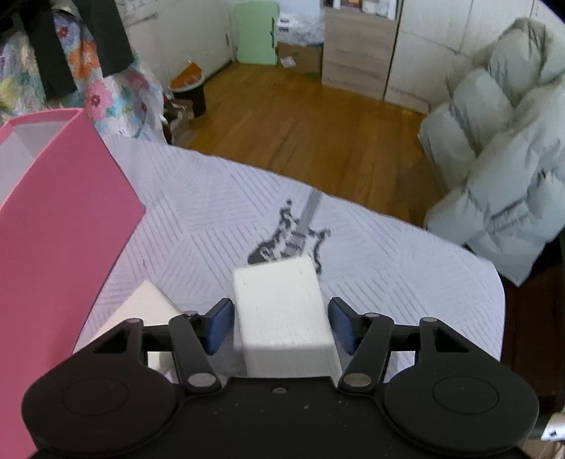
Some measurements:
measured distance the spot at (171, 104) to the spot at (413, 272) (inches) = 59.1
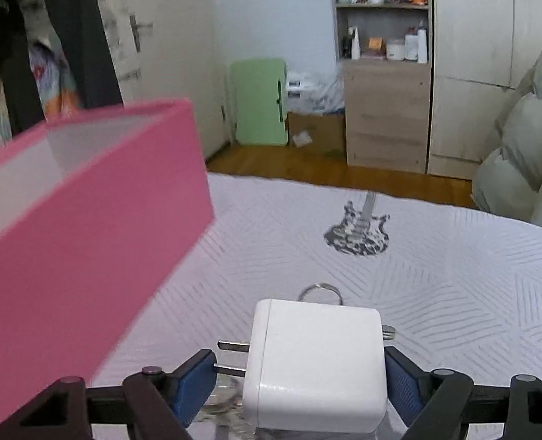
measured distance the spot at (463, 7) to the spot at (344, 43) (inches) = 26.5
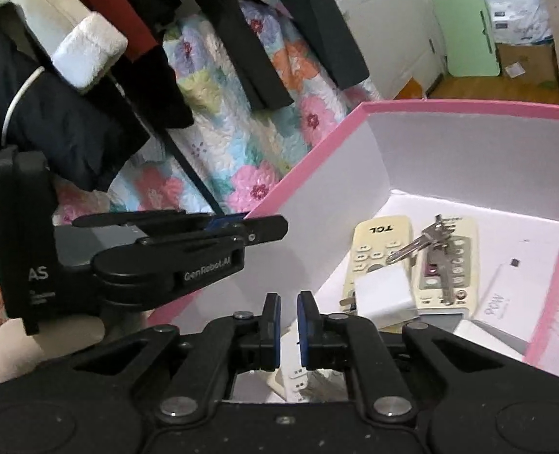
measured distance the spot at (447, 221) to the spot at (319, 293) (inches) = 5.3
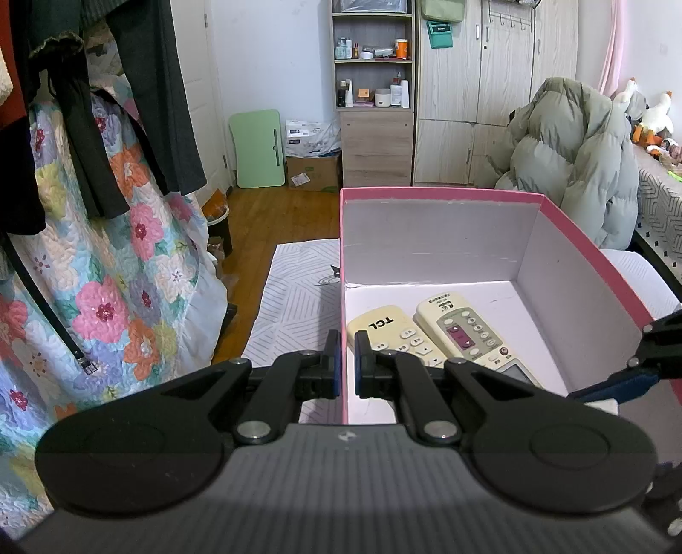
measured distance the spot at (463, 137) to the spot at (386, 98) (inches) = 21.8
